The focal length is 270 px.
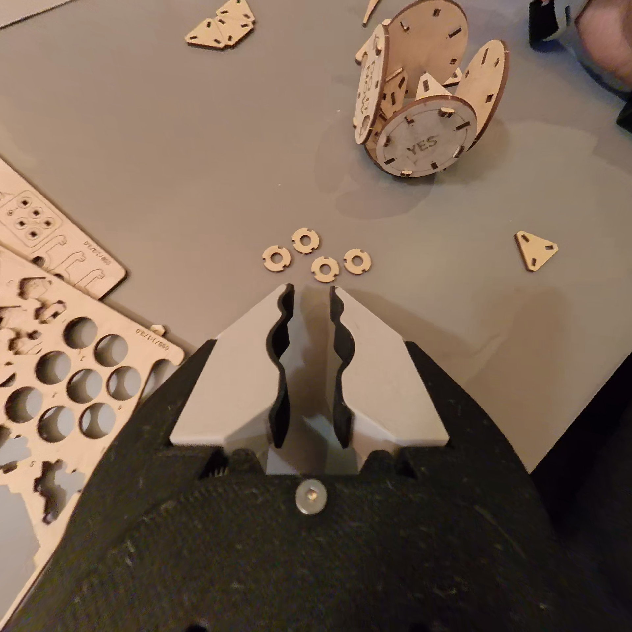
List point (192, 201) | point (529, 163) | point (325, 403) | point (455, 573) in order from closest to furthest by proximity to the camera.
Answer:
1. point (455, 573)
2. point (325, 403)
3. point (192, 201)
4. point (529, 163)

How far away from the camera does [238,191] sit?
0.177 m

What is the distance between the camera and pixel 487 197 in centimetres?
19.1

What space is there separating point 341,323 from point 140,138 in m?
0.193

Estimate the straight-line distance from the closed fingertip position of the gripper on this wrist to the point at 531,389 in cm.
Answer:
14.5

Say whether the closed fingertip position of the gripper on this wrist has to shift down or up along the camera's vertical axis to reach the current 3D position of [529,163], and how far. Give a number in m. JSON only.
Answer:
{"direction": "up", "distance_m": 0.101}

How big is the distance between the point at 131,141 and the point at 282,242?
12.5cm

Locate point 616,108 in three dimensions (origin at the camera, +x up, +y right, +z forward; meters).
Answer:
(0.171, 0.248, 0.219)

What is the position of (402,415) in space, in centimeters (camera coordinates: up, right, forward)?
(-2.6, 2.3, 7.0)

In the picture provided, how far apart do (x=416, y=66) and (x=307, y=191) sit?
4.05 inches

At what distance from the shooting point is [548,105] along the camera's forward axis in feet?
0.703

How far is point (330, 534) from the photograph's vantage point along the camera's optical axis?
0.045m

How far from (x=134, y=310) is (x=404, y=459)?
6.34 inches

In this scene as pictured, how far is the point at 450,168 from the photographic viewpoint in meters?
0.194

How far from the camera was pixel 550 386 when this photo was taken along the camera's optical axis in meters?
0.163

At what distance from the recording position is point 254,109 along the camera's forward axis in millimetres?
192

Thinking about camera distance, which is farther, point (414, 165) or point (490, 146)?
point (490, 146)

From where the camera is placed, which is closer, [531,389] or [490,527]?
[490,527]

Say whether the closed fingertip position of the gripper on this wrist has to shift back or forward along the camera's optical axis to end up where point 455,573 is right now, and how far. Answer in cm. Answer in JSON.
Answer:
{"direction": "back", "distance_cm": 11.1}

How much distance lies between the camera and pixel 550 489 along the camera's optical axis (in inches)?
6.04

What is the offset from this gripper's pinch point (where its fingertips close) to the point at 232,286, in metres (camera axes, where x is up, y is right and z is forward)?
(0.003, -0.051, 0.010)

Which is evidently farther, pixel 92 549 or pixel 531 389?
pixel 531 389

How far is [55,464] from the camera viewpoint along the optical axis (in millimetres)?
134

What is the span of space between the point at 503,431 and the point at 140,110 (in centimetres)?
31.5

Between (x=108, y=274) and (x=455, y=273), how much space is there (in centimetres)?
21.5

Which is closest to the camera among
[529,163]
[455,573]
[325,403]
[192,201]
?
[455,573]

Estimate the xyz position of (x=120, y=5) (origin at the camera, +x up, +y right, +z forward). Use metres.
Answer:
(0.238, -0.150, 0.203)
